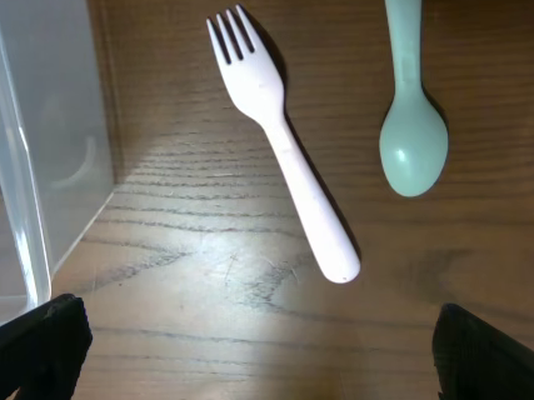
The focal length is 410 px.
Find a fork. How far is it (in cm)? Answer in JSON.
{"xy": [251, 79], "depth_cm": 19.1}
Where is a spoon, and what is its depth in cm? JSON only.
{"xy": [413, 141], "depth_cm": 19.9}
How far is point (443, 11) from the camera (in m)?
0.19
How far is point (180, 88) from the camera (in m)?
0.20
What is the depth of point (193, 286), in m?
0.25
